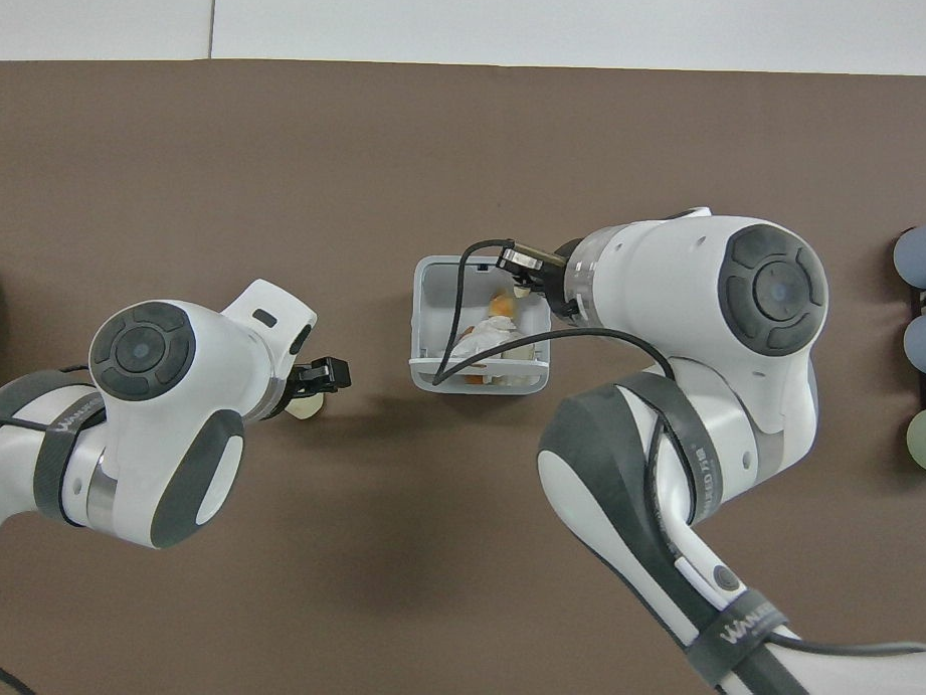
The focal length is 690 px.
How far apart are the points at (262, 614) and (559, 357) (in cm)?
47.6
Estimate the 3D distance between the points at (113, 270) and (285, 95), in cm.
32.0
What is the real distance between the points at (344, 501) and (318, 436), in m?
0.087
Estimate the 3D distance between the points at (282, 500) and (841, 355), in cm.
73.0
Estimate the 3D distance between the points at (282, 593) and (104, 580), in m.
0.211
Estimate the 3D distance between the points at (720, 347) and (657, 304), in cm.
4.6
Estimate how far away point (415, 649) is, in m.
0.824
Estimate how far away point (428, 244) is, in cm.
89.5
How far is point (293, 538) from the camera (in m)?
0.843
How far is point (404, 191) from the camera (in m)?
0.905
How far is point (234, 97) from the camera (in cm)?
92.4
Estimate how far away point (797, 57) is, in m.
0.939
